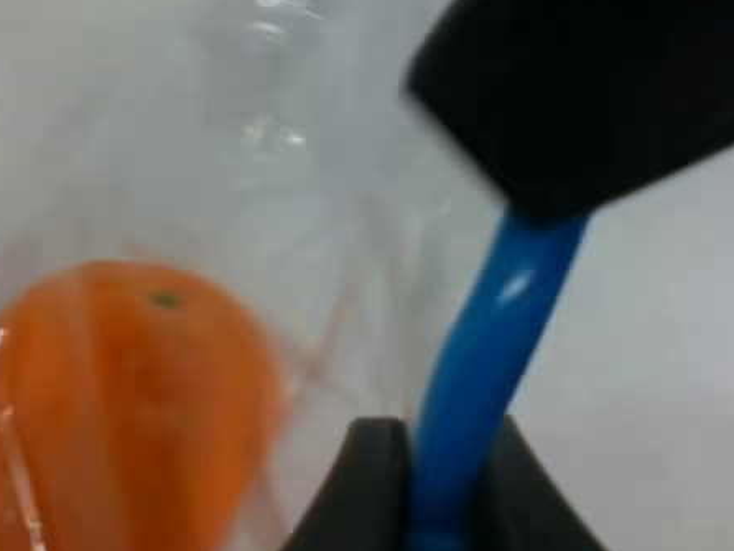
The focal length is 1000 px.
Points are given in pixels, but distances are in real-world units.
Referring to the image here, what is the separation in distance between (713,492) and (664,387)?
0.096 feet

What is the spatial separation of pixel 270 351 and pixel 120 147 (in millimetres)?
102

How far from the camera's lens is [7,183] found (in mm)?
355

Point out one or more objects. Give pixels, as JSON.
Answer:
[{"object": "blue zipper strip", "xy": [489, 326]}, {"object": "orange", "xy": [120, 425]}]

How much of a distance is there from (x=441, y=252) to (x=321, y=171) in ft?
0.17

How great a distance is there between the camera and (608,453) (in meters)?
0.26

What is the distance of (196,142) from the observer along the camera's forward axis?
343mm

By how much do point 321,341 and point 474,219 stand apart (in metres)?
0.06

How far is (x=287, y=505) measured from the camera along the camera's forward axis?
27.8 centimetres

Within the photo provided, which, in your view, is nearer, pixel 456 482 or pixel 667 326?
pixel 456 482

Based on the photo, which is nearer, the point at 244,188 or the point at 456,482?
the point at 456,482

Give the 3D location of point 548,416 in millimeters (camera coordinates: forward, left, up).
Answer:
(271, -49, -38)

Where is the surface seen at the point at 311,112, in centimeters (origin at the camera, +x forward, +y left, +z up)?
(33.7, 1.9, 5.5)

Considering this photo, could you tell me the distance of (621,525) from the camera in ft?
0.84

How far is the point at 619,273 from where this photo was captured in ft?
0.93

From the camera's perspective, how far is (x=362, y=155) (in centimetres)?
32.4

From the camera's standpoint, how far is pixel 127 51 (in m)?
0.37

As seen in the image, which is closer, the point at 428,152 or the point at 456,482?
the point at 456,482
